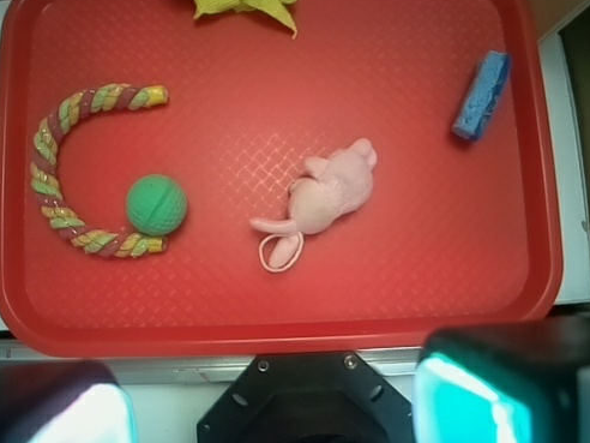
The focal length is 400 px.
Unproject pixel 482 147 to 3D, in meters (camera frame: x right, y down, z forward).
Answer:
(0.145, -0.058, 0.311)

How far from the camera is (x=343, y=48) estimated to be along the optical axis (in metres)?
0.314

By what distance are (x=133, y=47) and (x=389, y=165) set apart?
0.715 ft

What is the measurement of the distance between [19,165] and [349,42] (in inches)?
10.69

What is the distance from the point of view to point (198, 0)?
30.1 cm

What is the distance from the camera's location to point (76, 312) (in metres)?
0.278

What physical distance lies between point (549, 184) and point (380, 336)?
16.9cm

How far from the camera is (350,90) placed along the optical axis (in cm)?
31.0

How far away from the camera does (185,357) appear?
28.0 cm

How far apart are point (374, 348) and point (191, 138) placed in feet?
0.674

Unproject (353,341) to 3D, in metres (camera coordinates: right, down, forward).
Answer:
(0.041, 0.083, 0.272)

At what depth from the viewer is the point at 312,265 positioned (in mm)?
293

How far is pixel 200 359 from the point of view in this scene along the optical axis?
280 mm

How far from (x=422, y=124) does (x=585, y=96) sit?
5.59 inches

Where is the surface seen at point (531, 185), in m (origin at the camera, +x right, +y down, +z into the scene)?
(0.181, -0.028, 0.303)

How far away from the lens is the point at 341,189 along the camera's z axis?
26.3cm

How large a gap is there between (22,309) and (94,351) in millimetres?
65

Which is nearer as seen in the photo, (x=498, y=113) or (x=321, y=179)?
(x=321, y=179)

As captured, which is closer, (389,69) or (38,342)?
(38,342)

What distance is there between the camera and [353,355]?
0.266 meters
